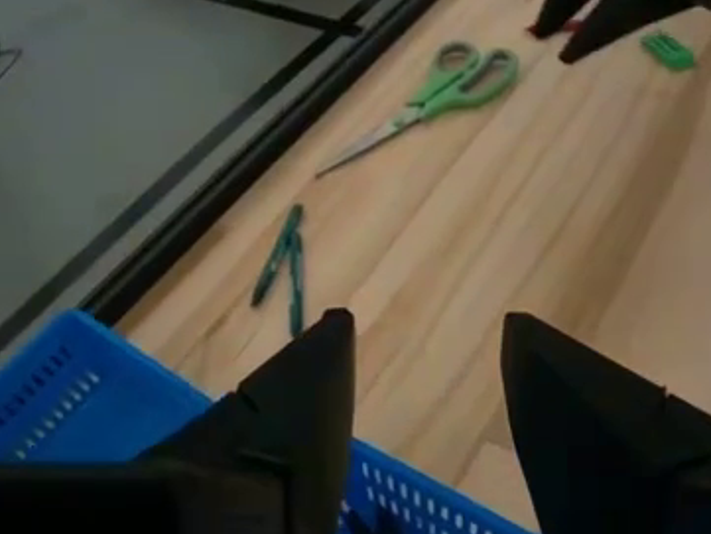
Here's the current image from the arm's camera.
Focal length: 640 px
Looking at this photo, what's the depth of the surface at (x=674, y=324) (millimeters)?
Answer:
358
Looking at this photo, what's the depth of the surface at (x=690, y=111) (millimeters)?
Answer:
455
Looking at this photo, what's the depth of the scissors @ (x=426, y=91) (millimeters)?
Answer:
514
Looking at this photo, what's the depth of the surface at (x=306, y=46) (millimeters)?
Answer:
2111
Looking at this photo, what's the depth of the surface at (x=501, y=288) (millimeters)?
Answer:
395
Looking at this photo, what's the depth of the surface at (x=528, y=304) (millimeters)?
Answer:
386
